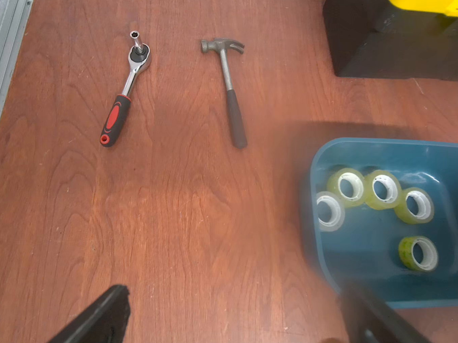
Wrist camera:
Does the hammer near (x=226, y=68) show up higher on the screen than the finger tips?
yep

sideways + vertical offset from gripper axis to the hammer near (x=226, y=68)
1.7 centimeters left; 5.0 centimeters up

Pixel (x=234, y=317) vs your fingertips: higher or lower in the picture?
lower

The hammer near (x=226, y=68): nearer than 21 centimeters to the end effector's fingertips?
nope

